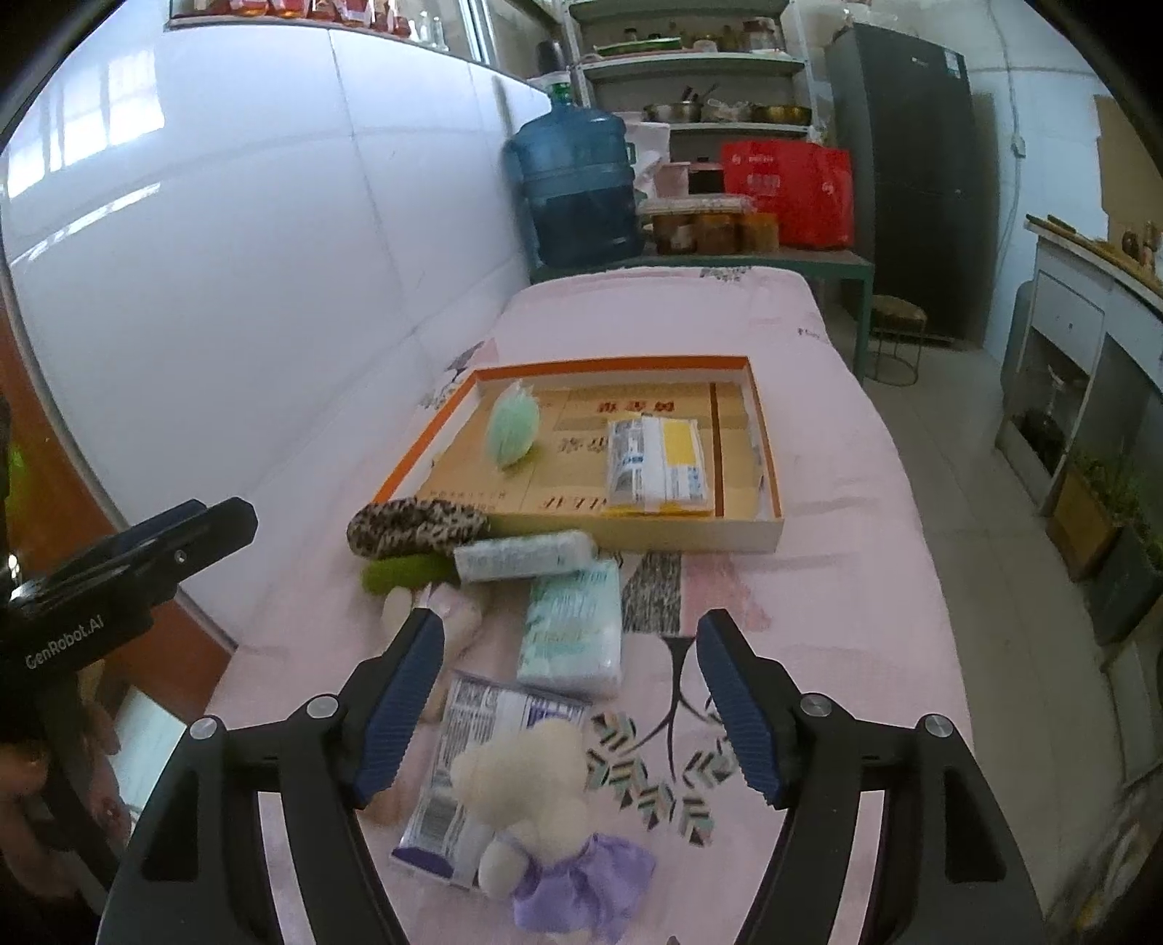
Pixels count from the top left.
- depth order the orange-rimmed cardboard tray at column 764, row 535 vs the yellow-white packet at column 658, row 469 - farther: The yellow-white packet.
- camera-to-mint green puff at column 513, row 433 distance: 14 in.
- line length the yellow-white packet at column 658, row 469 to the wipes packet at column 439, row 817: 10 in.
- the mint green puff at column 513, row 433 to the orange-rimmed cardboard tray at column 764, row 535 straight line: 8 in.
- the mint green puff at column 513, row 433 length: 3 in.
